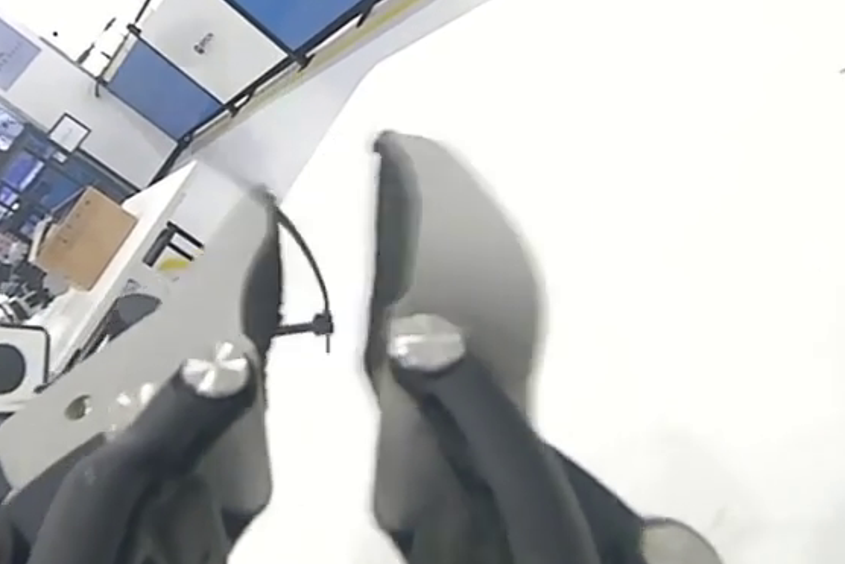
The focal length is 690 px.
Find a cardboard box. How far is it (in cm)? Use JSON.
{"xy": [85, 239], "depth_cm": 170.4}
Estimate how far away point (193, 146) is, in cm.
496.1
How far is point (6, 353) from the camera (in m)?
0.246
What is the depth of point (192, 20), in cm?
420.7
